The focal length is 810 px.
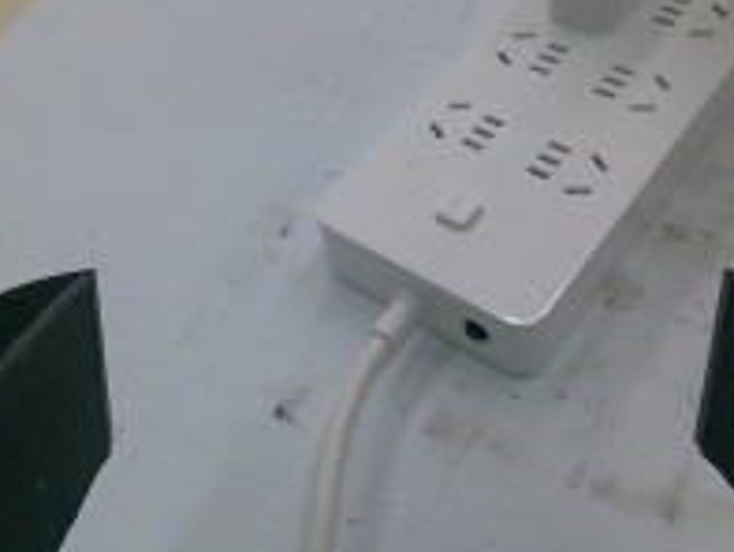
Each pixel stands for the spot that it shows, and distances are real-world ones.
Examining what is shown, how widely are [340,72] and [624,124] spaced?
137mm

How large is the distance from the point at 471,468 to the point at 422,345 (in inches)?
1.81

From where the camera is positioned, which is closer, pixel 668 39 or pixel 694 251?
pixel 694 251

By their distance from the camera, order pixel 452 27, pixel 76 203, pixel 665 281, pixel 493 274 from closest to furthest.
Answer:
1. pixel 493 274
2. pixel 665 281
3. pixel 76 203
4. pixel 452 27

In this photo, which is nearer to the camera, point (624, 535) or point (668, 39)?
point (624, 535)

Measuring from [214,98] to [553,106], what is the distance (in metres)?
0.16

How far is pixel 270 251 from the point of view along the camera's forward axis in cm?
30.0

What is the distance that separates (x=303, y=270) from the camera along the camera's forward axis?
0.957ft

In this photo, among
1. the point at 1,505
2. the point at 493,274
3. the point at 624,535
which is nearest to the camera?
the point at 1,505

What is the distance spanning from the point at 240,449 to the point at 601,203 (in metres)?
0.14

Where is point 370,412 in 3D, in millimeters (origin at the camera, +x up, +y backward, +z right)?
(-43, -252, 1)

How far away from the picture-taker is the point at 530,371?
249mm

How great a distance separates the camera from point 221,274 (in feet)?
0.97

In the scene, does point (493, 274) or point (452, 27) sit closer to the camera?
point (493, 274)

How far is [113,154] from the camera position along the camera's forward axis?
34.9cm

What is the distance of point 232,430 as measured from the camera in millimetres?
255

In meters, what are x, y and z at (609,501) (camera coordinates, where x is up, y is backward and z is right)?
(-0.062, -0.223, 0.067)

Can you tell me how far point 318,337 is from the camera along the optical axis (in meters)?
0.27

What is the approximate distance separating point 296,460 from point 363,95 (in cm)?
16.9

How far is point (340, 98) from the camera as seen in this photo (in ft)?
1.15

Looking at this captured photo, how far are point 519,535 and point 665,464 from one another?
46 millimetres

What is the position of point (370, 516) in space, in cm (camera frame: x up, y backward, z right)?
(-6.9, -23.1, 0.1)

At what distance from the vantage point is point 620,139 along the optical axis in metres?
0.27
